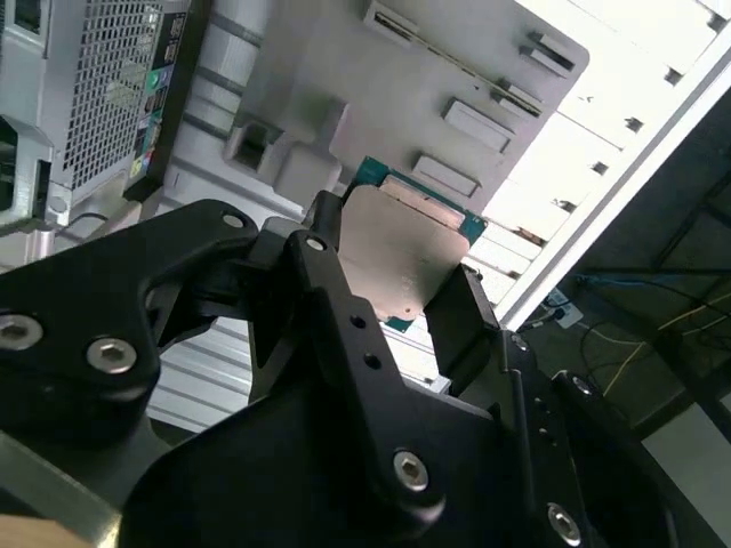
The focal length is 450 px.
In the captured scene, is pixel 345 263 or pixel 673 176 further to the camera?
pixel 673 176

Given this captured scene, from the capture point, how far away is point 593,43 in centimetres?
32.7

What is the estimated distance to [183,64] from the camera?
32.5 cm

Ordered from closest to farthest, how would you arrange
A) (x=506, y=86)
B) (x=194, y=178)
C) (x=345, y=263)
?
(x=345, y=263)
(x=506, y=86)
(x=194, y=178)

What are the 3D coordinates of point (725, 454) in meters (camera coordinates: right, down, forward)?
(1.182, 0.602, 1.462)

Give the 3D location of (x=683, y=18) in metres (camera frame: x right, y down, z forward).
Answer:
(0.227, -0.179, 0.318)

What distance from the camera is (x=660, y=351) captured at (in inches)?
55.43

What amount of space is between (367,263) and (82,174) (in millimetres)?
207

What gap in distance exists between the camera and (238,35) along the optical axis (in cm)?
33.0

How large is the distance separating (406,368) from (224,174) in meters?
0.28

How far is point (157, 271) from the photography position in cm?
8.1

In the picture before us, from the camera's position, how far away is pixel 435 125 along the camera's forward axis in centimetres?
35.4

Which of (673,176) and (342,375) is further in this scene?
(673,176)

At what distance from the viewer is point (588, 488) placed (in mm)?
99

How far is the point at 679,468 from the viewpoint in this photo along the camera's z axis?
1597mm

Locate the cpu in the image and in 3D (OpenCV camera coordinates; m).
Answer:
[401, 246], at (0.012, -0.008, 0.149)

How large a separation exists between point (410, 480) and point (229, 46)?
13.84 inches

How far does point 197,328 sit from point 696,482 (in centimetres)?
198.0
